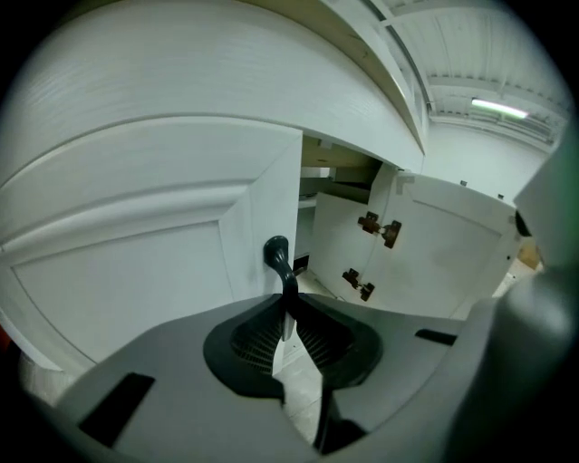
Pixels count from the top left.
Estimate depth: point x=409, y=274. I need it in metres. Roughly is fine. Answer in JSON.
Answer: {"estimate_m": 0.24}
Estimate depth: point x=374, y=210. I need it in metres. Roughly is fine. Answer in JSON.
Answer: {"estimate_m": 0.29}
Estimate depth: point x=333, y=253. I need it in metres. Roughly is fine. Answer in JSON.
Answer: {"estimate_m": 0.44}
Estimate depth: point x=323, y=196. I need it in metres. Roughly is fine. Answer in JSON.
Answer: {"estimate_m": 0.43}
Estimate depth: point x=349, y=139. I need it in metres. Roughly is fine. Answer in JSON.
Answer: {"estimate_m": 0.10}
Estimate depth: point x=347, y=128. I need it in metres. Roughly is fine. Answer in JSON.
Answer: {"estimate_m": 0.10}
